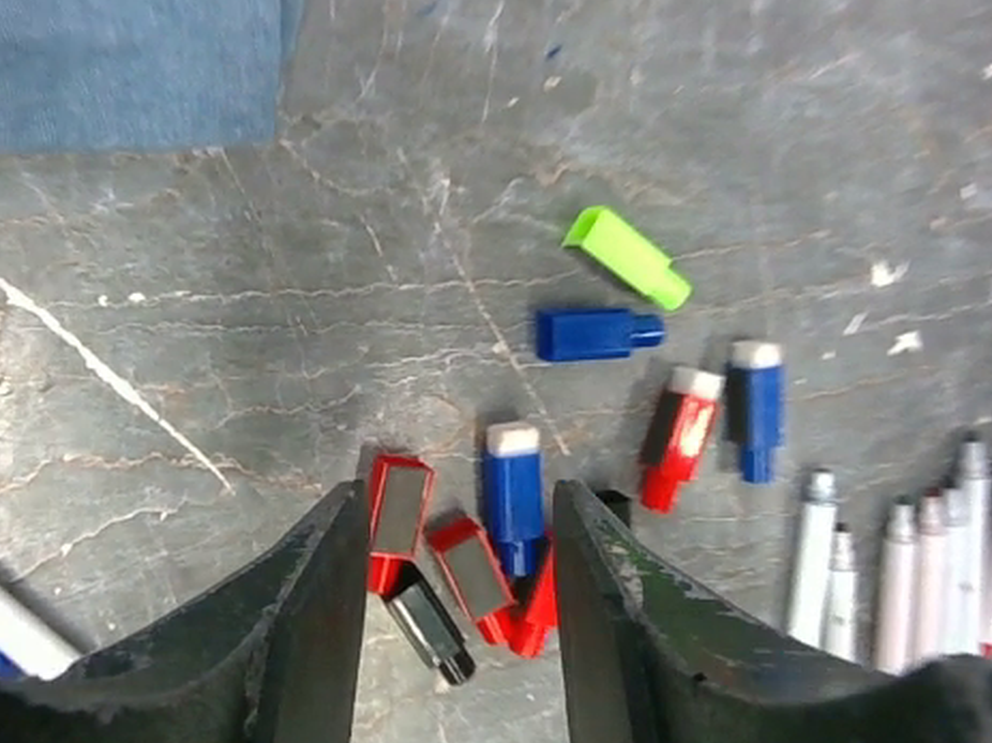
the green cap at (603,234) offset from the jaw tips along pointing direction: 3 inches
left or right from the gripper to the green cap at (603,234): right
